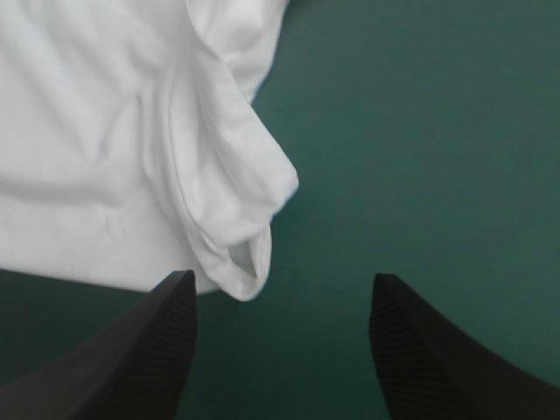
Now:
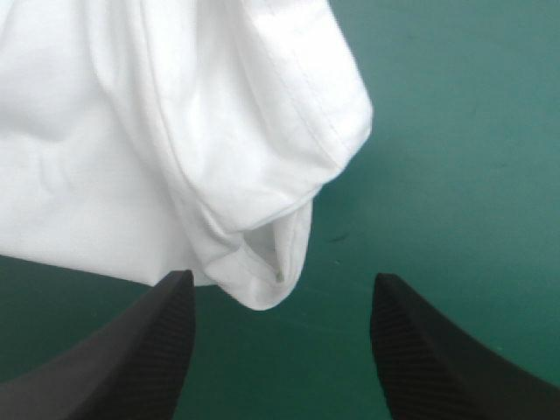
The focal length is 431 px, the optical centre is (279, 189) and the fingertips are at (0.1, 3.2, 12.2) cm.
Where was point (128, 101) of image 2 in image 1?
[160, 183]
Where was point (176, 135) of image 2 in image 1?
[187, 196]
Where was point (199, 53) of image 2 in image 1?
[198, 155]
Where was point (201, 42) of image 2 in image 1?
[199, 150]
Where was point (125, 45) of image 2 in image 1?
[159, 154]
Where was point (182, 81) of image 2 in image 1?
[190, 169]
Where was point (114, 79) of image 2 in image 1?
[153, 172]
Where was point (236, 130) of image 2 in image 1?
[221, 192]
